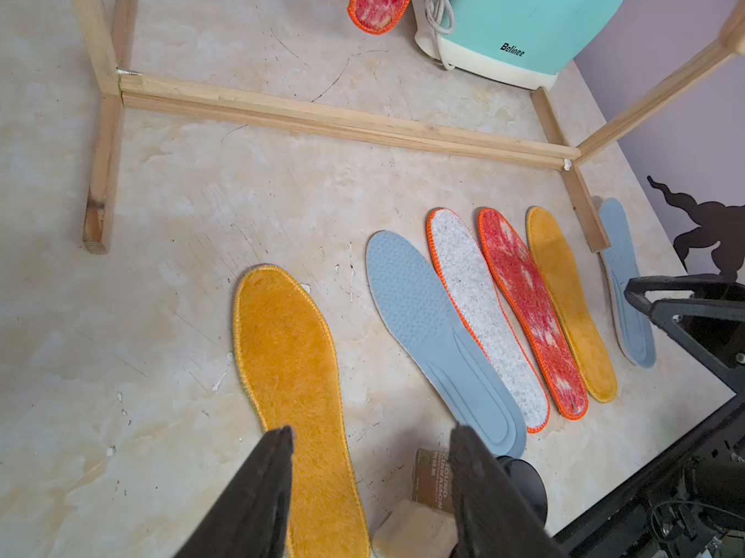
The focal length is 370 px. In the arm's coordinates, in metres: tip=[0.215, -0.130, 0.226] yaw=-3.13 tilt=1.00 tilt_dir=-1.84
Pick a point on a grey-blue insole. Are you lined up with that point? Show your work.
Grey-blue insole: pixel (417, 311)
Where the gripper would land if lowered vertically: (252, 444)
Offset right in the picture ~ 0.147 m
Offset up in the picture ~ 0.111 m
Picture right, in the arm's axes = (cos(yaw), sin(yaw)) = (cos(-3.13), sin(-3.13)) = (-1.000, -0.012)
Picture up, in the arm's axes = (-sin(yaw), cos(yaw)) = (0.012, -1.000)
Move = offset right * picture right + offset up * picture up = 0.147 * (-1.000, -0.012) + 0.111 * (0.012, -1.000) = (-0.146, -0.113) m
Goal = tip + move = (0.215, -0.130) + (-0.146, -0.113) = (0.069, -0.243) m
Length of the move = sqrt((-0.146)**2 + (-0.113)**2) = 0.185 m
Lined up (within 0.02 m)? 0.185 >= 0.02, so no
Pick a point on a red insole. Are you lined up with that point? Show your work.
Red insole: pixel (516, 272)
Where the gripper would land if lowered vertically: (252, 444)
Offset right in the picture ~ 0.289 m
Offset up in the picture ~ 0.174 m
Picture right, in the arm's axes = (cos(yaw), sin(yaw)) = (cos(-3.13), sin(-3.13)) = (-1.000, -0.012)
Picture up, in the arm's axes = (-sin(yaw), cos(yaw)) = (0.012, -1.000)
Move = offset right * picture right + offset up * picture up = 0.289 * (-1.000, -0.012) + 0.174 * (0.012, -1.000) = (-0.287, -0.177) m
Goal = tip + move = (0.215, -0.130) + (-0.287, -0.177) = (-0.072, -0.307) m
Length of the move = sqrt((-0.287)**2 + (-0.177)**2) = 0.337 m
Lined up (within 0.02 m)? 0.337 >= 0.02, so no
